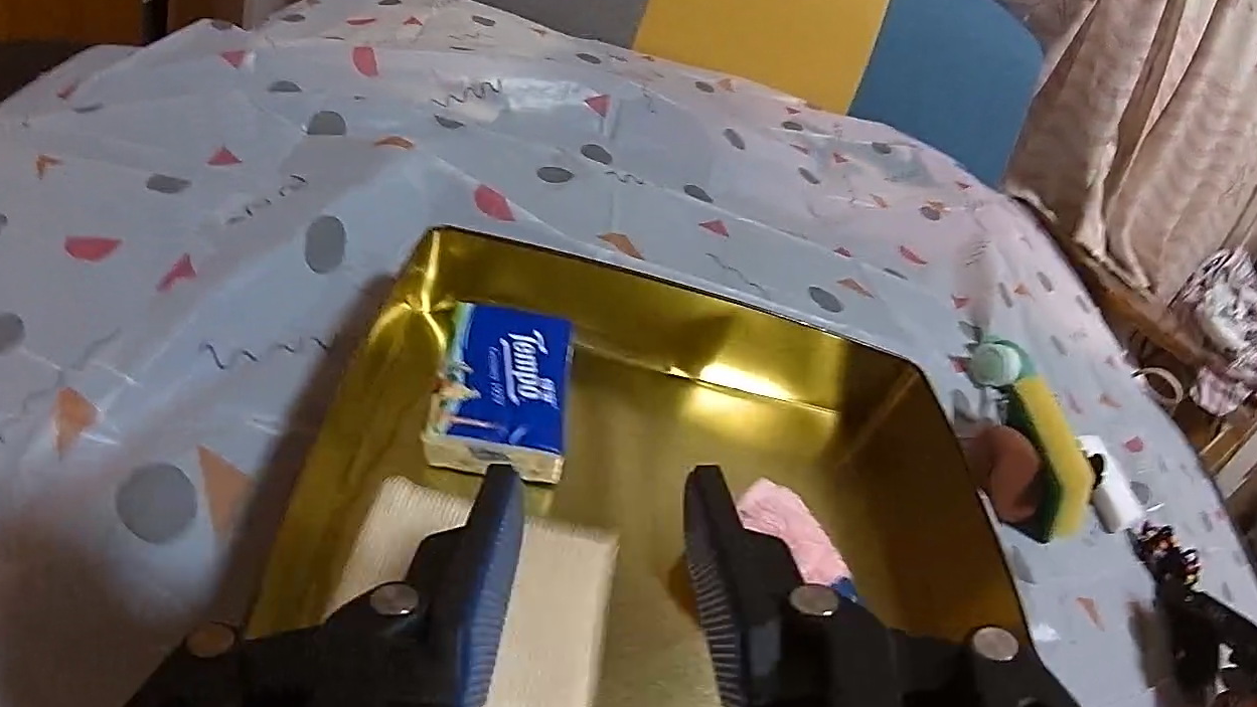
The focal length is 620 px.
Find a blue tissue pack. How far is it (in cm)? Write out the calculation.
Position in the image: (506, 405)
Endpoints: (439, 382), (567, 401)
Size in the image = √((567 − 439)² + (401 − 382)²) = 129 px
Physical size ≈ 5.1 cm
Depth = focal length × physical size / size in the image = 620 × 5.1 / 129 = 24.5 cm
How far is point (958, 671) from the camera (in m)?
0.061
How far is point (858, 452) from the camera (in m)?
0.328
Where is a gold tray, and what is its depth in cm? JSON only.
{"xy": [828, 340], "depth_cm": 31.3}
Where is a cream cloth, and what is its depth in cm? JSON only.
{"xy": [516, 662], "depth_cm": 17.3}
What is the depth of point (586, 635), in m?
0.185
